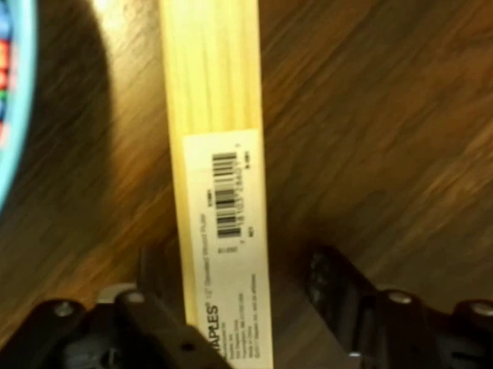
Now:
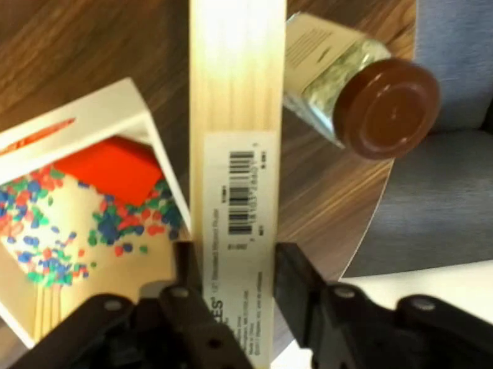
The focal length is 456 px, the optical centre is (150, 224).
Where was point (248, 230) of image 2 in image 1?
moved
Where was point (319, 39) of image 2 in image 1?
out of view
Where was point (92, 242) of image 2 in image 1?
out of view
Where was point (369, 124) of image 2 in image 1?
out of view
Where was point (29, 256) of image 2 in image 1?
out of view
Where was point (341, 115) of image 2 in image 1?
out of view
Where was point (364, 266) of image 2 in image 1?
out of view
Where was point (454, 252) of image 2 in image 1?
out of view
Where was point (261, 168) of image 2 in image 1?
moved
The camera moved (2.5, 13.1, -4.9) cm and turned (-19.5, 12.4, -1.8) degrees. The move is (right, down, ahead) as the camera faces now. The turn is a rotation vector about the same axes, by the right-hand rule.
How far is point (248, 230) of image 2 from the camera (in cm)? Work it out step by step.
Match in image 1: it moved, so can't triangulate
Depth ≈ 16.5 cm
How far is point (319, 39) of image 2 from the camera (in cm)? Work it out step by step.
Match in image 1: out of view, so can't triangulate
Depth ≈ 23.2 cm
